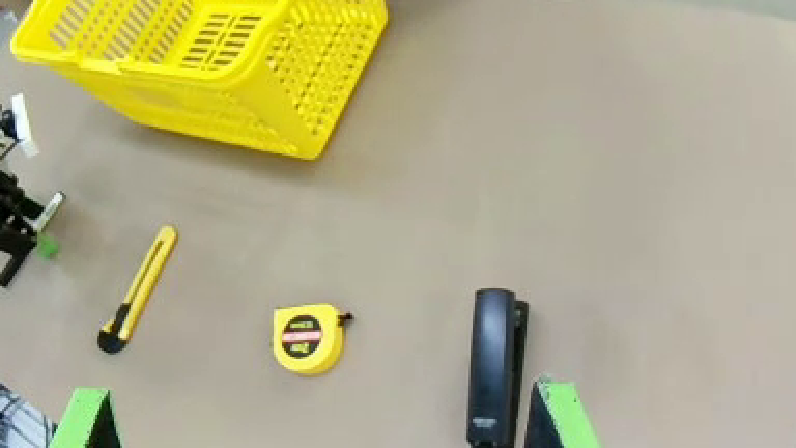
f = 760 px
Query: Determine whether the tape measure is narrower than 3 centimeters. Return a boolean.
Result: False
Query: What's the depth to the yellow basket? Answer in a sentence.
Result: The range from the camera to the yellow basket is 93.0 centimeters.
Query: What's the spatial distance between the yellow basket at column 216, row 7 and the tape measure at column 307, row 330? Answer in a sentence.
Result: Going straight from the yellow basket at column 216, row 7 to the tape measure at column 307, row 330 covers 47.2 centimeters.
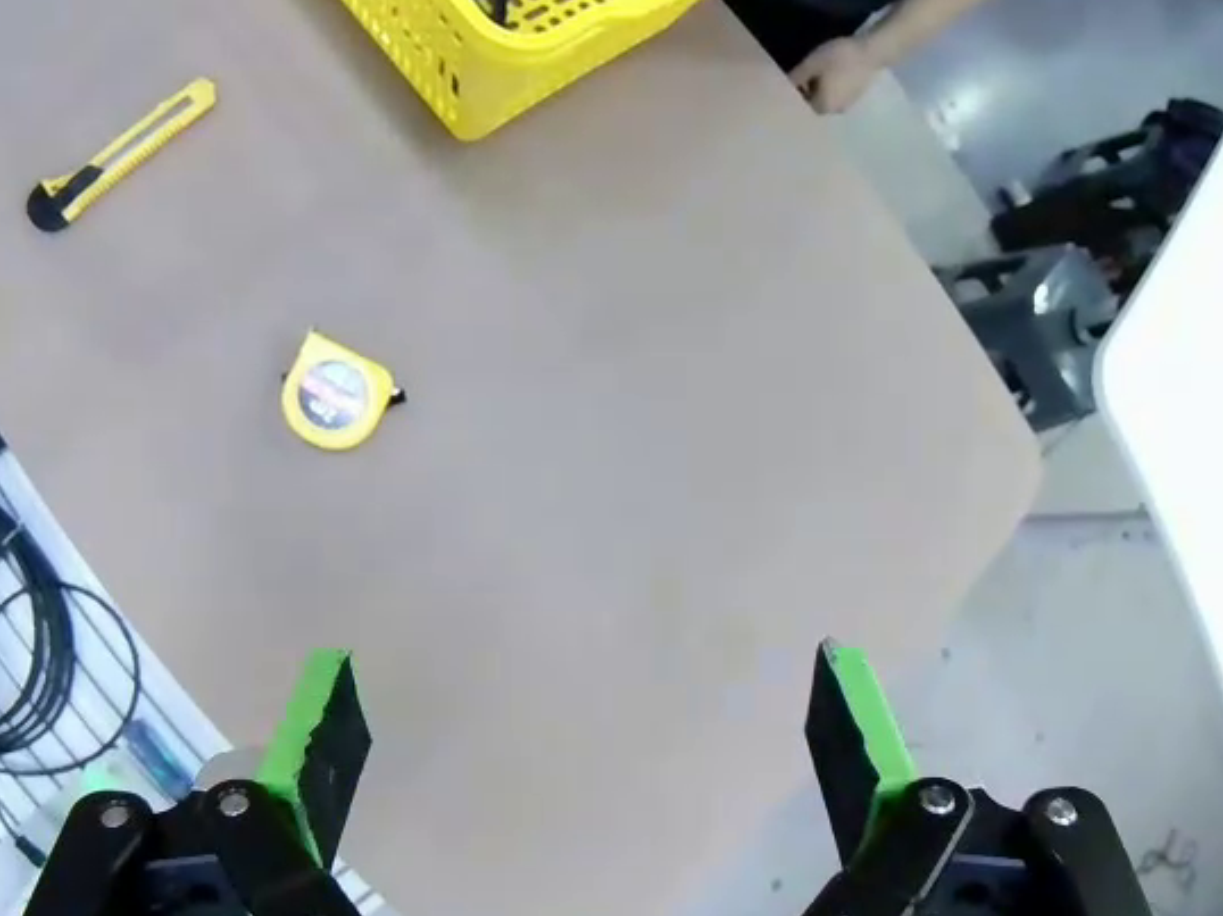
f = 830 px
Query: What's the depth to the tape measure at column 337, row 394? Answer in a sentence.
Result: The range from the camera to the tape measure at column 337, row 394 is 45.7 centimeters.
